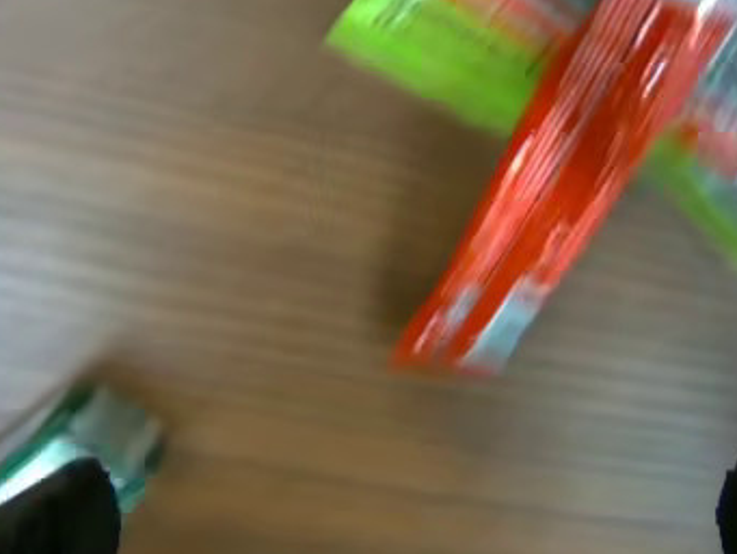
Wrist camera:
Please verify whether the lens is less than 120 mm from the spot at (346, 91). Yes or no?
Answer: No.
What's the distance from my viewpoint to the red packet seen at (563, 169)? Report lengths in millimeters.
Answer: 163 mm.
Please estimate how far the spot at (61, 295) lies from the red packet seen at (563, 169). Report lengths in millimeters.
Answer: 142 mm.
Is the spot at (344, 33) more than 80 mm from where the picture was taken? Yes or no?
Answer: Yes.
